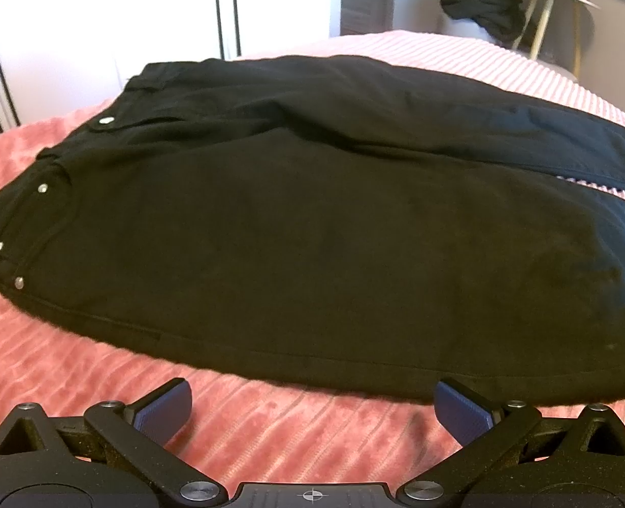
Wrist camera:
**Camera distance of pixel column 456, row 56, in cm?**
Roughly 55.0 cm.

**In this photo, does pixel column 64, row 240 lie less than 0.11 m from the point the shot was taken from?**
no

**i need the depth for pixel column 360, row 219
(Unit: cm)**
Estimated at 26.1 cm.

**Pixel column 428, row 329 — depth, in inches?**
Roughly 8.1 in.

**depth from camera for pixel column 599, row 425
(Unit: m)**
Maybe 0.073 m.

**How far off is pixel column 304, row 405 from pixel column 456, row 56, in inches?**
They're about 23.6 in apart.

